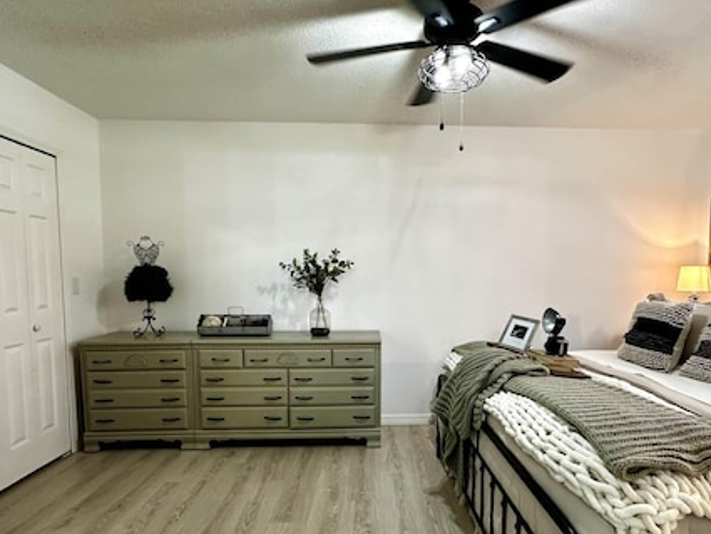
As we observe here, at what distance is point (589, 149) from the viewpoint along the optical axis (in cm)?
359

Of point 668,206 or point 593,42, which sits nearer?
point 593,42

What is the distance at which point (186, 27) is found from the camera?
2.31 meters

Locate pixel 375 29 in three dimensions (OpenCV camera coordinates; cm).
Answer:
(11, -114, 223)

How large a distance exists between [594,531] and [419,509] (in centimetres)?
141

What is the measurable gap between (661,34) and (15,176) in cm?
368

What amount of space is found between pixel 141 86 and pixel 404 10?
72.7 inches

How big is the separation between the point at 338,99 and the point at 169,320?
7.16 feet

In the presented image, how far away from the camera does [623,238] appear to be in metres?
3.54

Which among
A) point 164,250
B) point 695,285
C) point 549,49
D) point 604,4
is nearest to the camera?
point 604,4

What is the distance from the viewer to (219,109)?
3.40 meters

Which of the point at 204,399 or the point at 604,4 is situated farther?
the point at 204,399

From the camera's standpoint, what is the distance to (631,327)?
278 centimetres

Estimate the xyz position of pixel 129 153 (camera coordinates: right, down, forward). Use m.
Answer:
(-1.77, -0.88, 3.70)

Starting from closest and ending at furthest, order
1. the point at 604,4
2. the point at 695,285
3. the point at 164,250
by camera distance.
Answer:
the point at 604,4, the point at 695,285, the point at 164,250

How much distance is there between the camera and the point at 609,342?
3.55m

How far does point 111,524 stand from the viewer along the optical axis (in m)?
2.20

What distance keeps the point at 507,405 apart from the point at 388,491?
1.12m

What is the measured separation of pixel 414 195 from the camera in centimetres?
362

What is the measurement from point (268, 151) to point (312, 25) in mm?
1521

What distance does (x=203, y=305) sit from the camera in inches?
144

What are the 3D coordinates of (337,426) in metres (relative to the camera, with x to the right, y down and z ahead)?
(-0.12, 1.19, 3.13)

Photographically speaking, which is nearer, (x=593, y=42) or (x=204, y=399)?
(x=593, y=42)
